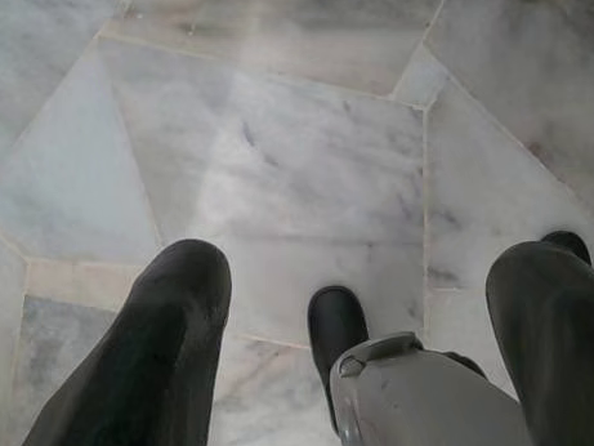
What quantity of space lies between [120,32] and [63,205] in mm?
212

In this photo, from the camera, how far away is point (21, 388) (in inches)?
27.30

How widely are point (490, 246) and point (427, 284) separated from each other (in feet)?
0.288

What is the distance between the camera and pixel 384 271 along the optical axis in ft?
2.144

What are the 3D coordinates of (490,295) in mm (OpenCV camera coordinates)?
(39, 15, 108)

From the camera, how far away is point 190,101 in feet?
2.136

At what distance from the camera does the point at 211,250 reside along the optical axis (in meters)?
0.104

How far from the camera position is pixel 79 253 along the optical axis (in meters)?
0.671

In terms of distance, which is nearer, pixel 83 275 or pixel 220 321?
pixel 220 321

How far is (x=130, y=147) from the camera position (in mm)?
658

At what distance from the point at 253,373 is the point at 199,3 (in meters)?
0.439

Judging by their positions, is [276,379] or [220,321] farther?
[276,379]

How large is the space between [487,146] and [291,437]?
429mm

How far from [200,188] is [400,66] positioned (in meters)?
0.274

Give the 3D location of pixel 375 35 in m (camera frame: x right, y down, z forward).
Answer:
(0.091, -0.216, 0.640)

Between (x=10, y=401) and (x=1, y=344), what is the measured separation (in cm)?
7.4

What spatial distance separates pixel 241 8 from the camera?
641 mm

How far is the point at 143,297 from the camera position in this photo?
0.084 metres

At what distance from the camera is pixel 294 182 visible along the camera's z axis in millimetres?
651

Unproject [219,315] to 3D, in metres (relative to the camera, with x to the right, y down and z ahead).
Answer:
(-0.014, 0.017, 0.101)

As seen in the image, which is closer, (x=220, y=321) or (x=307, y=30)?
(x=220, y=321)
